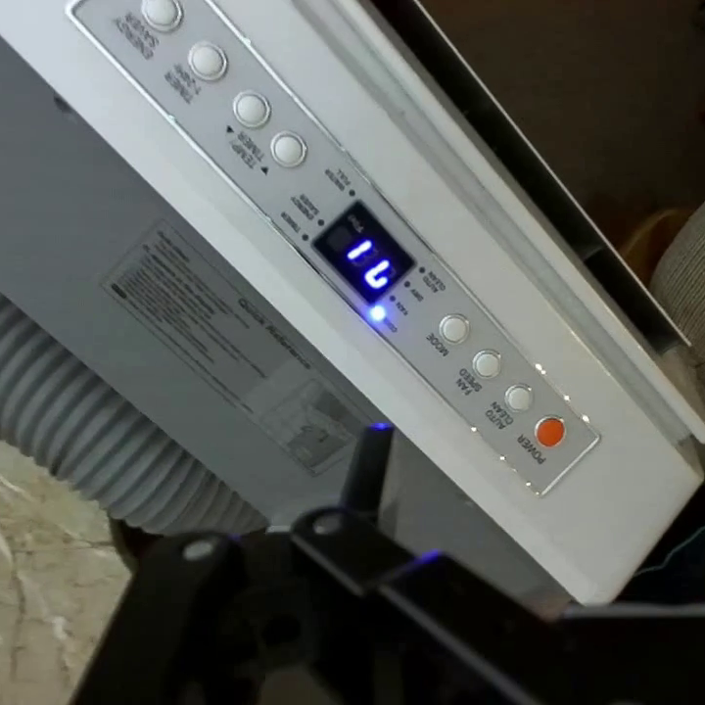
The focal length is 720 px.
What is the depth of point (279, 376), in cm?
37.8
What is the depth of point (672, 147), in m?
1.096
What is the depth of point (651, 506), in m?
0.403
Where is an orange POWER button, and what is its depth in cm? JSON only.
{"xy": [551, 429], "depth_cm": 37.9}
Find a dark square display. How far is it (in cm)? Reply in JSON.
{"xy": [355, 243], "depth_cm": 34.0}
